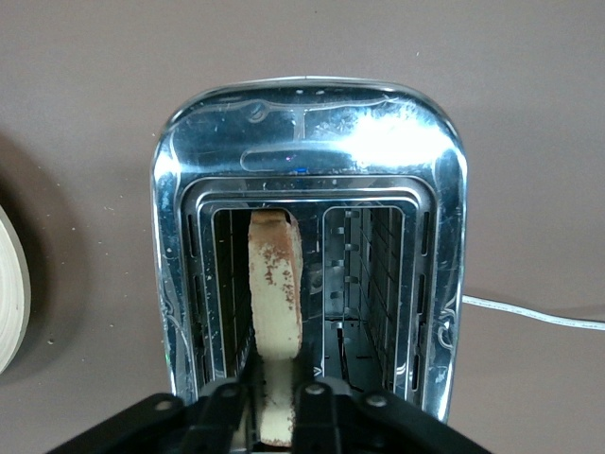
What is the distance between the camera and the point at <358, 174>? No need to be exact. Answer in a sentence. Answer: I'd say 0.16 meters.
I'd like to know the distance between the toast @ <274, 313> and the point at <328, 409>. No need to be exact. Tell me briefly. Answer: Around 0.05 meters, point to point.
